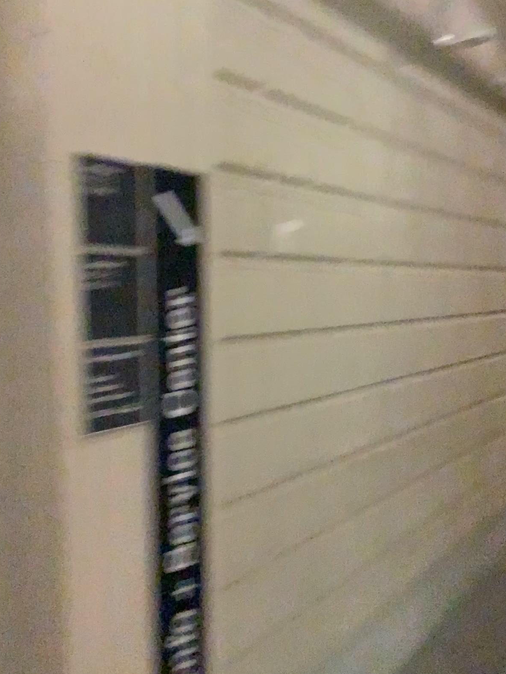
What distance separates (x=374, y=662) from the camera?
318 cm

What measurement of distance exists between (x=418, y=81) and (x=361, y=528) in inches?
83.0

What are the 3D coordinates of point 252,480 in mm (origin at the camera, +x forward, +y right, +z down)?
(2358, -1, 499)

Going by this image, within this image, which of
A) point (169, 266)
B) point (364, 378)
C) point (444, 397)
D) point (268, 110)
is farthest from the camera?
point (444, 397)

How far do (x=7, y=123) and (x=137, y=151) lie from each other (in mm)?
304

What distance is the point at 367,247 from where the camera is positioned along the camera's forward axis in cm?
295

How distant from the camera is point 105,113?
1587mm

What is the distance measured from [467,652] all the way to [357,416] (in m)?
1.57

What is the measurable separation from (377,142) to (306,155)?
1.90ft

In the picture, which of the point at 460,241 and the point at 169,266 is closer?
the point at 169,266

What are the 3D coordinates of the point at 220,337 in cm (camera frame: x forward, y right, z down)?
(218, -10, 0)

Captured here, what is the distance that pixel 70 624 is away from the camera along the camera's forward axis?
1573mm

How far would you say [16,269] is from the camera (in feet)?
5.13

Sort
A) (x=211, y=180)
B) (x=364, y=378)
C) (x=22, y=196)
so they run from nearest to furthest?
1. (x=22, y=196)
2. (x=211, y=180)
3. (x=364, y=378)

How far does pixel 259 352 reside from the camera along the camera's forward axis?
235cm

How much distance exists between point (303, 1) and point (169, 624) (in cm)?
213

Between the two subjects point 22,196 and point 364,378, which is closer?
point 22,196

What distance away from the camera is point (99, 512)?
5.30 feet

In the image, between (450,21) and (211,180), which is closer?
(211,180)

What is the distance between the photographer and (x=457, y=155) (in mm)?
3677

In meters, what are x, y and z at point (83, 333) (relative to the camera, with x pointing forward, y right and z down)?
(1.56, -0.39, -0.01)

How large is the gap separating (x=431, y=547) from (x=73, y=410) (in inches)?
109

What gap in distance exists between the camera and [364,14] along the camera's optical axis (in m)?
2.80
